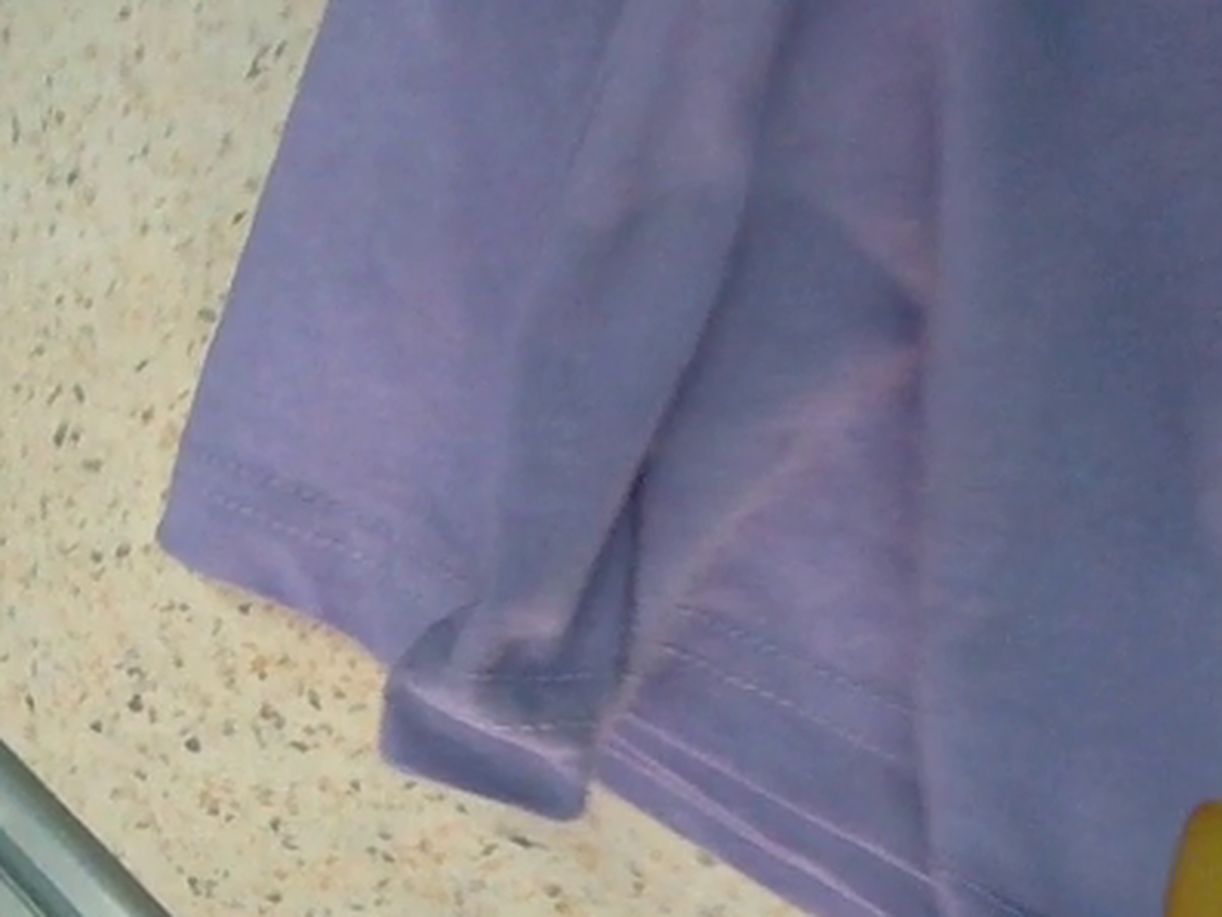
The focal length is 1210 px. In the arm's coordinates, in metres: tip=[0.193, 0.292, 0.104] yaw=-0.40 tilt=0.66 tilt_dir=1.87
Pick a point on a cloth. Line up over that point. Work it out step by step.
Cloth: at (872, 361)
Going straight down, the gripper lands at: (854, 669)
Gap right in the image ≈ 0.005 m
Gap up in the image ≈ 0.045 m
Image right, in the arm's axes = (cos(yaw), sin(yaw)) = (cos(-0.40), sin(-0.40)) = (0.921, -0.389)
Image up, in the arm's axes = (-sin(yaw), cos(yaw)) = (0.389, 0.921)
Move = gap right * image right + gap up * image up = 0.005 * (0.921, -0.389) + 0.045 * (0.389, 0.921) = (0.022, 0.040) m
Target = tip + move = (0.193, 0.292) + (0.022, 0.040) = (0.215, 0.332) m
Distance to move = sqrt(0.022^2 + 0.040^2) = 0.046 m
Lined up before moving (within 0.02 m)? 0.046 >= 0.02, so no
